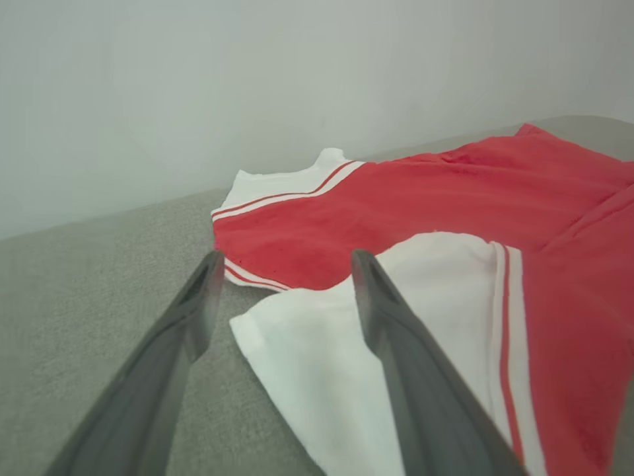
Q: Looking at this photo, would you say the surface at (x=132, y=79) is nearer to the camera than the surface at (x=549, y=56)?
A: yes
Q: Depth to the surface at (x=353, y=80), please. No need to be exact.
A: approx. 48 centimetres
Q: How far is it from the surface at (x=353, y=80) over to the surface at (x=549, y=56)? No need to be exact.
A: approx. 39 centimetres
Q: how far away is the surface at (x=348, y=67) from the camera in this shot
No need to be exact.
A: approx. 47 centimetres
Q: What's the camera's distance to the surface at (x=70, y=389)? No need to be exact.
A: approx. 13 centimetres
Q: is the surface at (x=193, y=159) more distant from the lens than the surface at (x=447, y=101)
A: no
